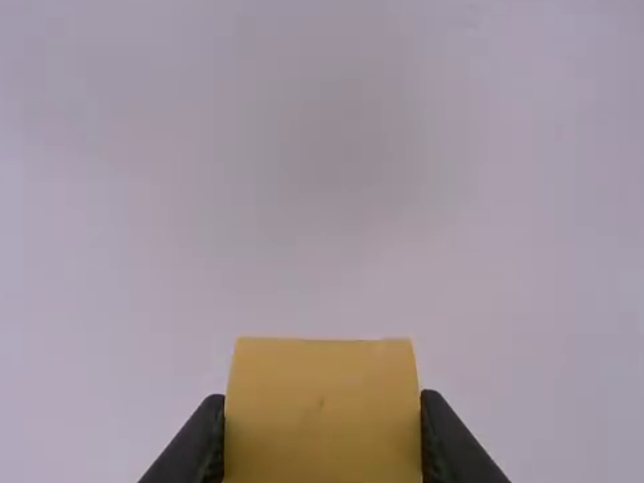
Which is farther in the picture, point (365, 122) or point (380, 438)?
point (365, 122)

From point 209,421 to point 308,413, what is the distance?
16 millimetres

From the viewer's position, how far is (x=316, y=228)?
19.6cm

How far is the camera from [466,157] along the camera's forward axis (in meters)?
0.181

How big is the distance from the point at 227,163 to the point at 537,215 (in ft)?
0.372

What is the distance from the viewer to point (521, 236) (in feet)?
0.617

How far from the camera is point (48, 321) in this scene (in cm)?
22.4

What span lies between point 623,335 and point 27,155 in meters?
0.239

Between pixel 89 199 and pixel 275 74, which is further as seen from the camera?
pixel 89 199

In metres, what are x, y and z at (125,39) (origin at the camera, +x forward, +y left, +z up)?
(0.182, 0.070, 0.072)

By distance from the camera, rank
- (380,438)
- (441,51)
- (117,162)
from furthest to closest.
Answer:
(117,162) > (441,51) > (380,438)

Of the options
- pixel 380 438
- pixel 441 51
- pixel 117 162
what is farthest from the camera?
pixel 117 162

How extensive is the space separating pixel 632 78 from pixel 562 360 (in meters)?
0.105

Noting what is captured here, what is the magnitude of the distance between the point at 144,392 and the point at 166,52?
0.143m

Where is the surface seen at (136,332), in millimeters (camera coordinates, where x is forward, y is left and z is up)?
(220, 78, -38)

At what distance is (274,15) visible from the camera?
0.571ft

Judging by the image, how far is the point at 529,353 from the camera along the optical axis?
7.96 inches

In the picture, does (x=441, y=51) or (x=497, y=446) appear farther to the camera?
(x=497, y=446)

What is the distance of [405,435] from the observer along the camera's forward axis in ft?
0.274

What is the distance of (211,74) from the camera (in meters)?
0.183

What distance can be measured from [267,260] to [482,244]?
0.081 m

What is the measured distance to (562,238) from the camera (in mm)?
187

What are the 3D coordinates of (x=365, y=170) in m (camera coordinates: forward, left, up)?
(0.187, -0.016, 0.026)
